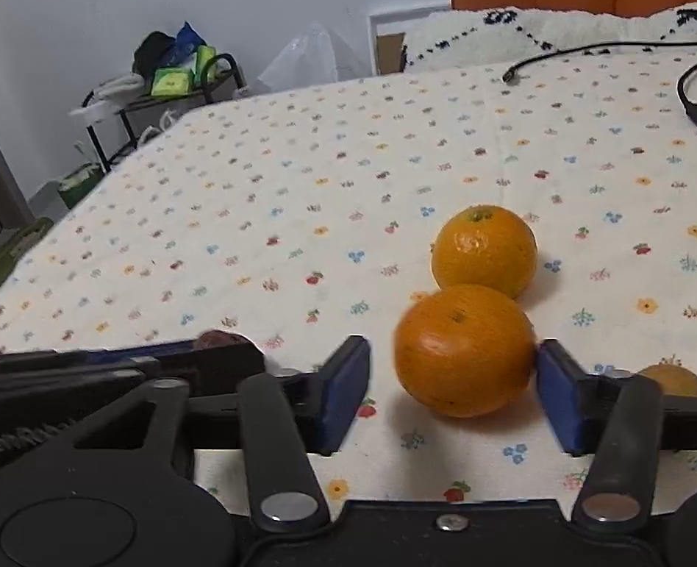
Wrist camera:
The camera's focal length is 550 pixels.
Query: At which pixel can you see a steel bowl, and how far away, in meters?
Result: Steel bowl not visible
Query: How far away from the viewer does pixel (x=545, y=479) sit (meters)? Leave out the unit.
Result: 0.147
